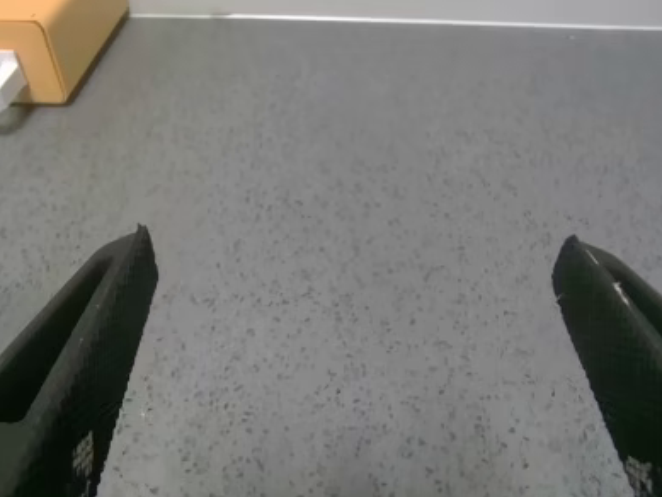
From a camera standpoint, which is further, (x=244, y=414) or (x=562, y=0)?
(x=562, y=0)

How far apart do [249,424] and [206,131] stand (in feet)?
0.918

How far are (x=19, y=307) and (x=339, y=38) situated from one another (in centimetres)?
43.7

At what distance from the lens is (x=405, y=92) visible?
53.1 centimetres

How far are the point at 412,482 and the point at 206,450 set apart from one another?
0.100 meters

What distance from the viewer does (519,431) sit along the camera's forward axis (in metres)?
0.278

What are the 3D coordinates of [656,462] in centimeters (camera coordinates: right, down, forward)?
(5.1, 3.4, 8.7)

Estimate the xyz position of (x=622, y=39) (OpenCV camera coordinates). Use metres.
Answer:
(0.321, -0.230, 0.631)

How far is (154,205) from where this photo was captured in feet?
1.311

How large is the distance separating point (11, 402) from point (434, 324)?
27.1cm

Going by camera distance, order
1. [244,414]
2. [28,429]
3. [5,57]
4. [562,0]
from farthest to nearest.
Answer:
[562,0] > [5,57] > [244,414] > [28,429]

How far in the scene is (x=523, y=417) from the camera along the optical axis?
0.930ft

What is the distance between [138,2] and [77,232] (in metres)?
0.377

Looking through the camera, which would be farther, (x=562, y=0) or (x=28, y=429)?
(x=562, y=0)

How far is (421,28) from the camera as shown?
25.25 inches

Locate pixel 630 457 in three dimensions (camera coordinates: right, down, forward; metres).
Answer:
(0.052, 0.036, 0.094)

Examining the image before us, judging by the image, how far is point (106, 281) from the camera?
100 millimetres

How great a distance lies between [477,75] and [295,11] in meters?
0.228

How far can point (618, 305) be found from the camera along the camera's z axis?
0.101 meters

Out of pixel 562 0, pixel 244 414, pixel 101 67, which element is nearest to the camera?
pixel 244 414

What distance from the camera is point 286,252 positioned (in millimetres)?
368

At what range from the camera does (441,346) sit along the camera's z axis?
315 millimetres
